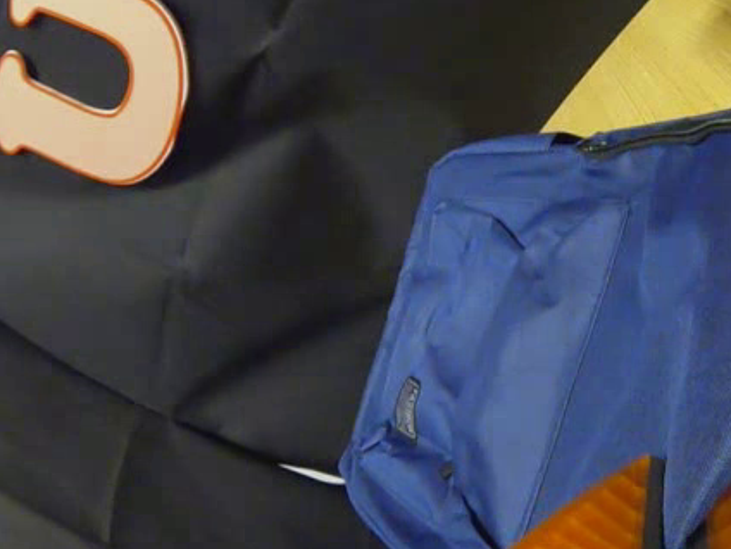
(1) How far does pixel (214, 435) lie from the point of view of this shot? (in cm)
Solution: 88.8 centimetres
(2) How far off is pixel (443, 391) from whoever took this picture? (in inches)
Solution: 13.5 inches
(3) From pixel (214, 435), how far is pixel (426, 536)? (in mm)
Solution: 672 millimetres
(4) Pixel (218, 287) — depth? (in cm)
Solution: 77.0 centimetres
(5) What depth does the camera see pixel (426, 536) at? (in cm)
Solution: 30.0 centimetres
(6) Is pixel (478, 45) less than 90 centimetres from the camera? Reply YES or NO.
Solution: YES
